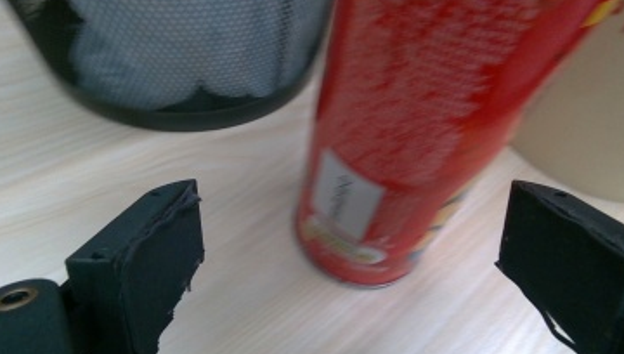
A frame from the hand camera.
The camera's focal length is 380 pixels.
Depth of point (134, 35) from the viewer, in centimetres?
18.1 centimetres
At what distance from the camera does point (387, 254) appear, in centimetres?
14.2 centimetres
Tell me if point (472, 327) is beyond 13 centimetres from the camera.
yes
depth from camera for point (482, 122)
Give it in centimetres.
9.3 centimetres
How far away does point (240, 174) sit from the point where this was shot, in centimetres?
21.0 centimetres
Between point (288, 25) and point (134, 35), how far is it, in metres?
0.077 metres
